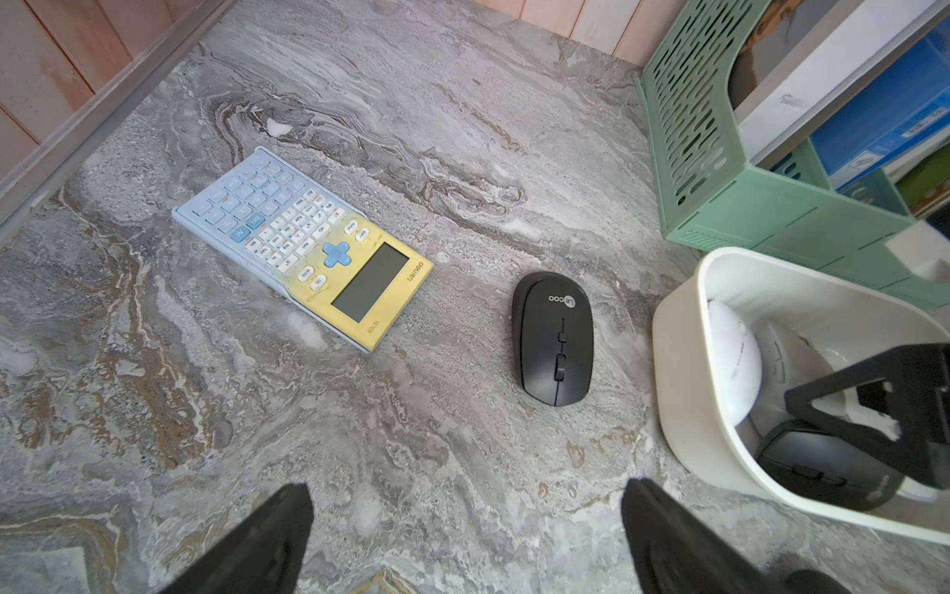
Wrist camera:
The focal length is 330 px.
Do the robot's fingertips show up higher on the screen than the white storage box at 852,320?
no
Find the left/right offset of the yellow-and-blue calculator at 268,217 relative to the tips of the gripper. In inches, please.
left by 5.4
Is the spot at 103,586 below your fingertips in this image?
yes
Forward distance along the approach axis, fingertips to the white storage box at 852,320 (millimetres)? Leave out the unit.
183
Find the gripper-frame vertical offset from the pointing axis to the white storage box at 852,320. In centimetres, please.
down by 5.1
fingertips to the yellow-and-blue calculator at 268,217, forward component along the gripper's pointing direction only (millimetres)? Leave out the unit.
171
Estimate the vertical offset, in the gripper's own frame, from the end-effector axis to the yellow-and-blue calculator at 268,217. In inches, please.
up by 1.3
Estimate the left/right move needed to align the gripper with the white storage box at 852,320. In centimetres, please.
right by 32.8
